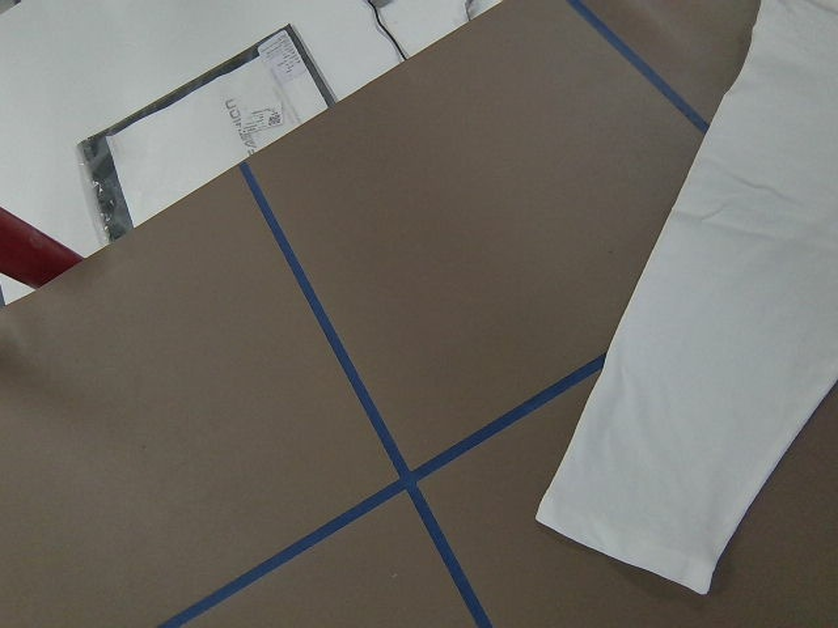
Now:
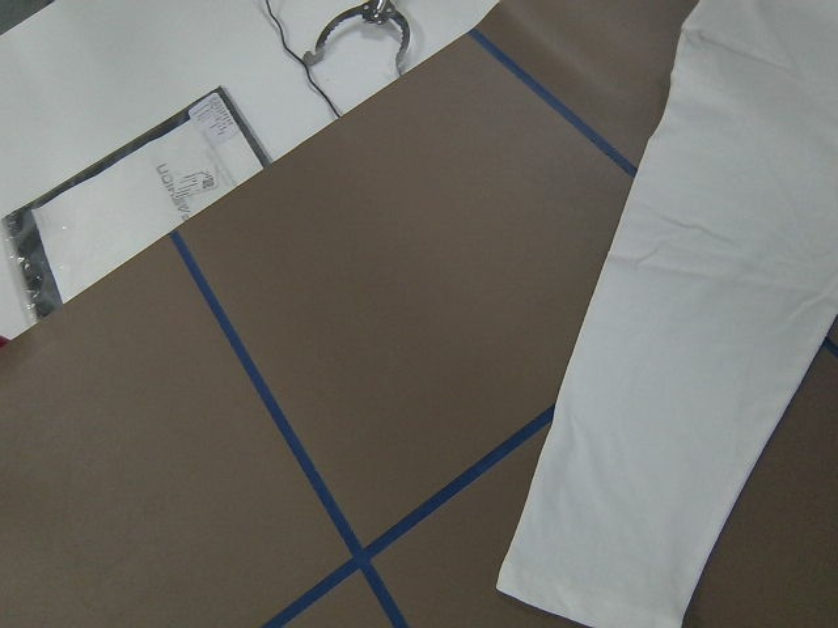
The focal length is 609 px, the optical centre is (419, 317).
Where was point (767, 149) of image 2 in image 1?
out of view
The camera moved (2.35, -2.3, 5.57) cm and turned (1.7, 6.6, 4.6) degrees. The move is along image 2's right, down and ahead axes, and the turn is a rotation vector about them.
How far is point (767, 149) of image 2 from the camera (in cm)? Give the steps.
Same point in image 1: out of view, so can't triangulate
Estimated depth: about 51.9 cm
